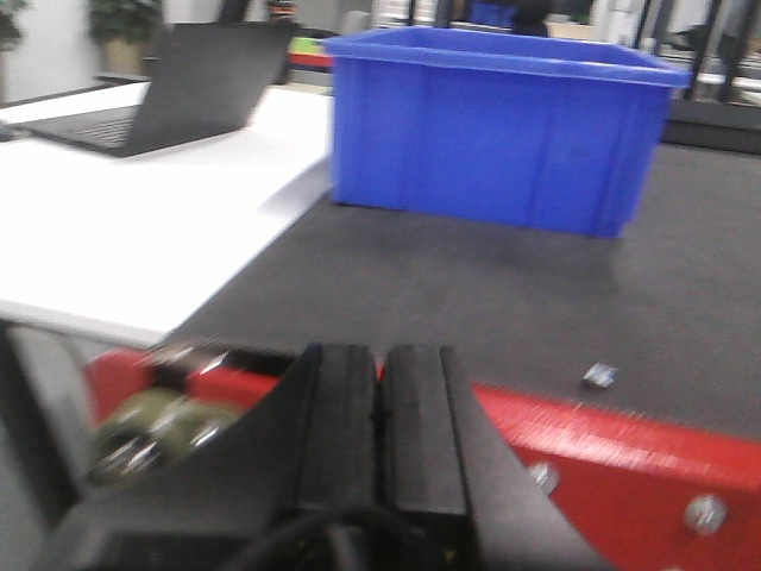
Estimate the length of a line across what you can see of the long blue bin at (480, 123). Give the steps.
Real size ~ 31.4 cm
Edge pixels: (336, 105), (654, 146)
Size in pixels = sqrt((654 - 336)**2 + (146 - 105)**2) = 321 px
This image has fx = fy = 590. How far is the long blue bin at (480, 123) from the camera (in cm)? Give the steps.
Distance from the camera = focal length * real size / size in pixels = 590 * 31.4 / 321 = 57.7 cm
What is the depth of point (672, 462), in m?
0.30
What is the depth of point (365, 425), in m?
0.09
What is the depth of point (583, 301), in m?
0.48
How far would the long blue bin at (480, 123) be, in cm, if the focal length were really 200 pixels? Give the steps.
Distance from the camera = focal length * real size / size in pixels = 200 * 31.4 / 321 = 19.6 cm
